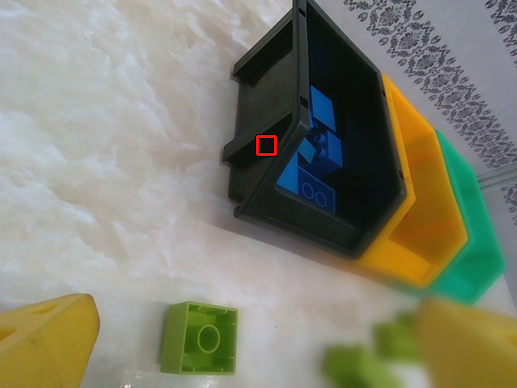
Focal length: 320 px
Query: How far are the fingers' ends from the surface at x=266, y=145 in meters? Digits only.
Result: 0.126
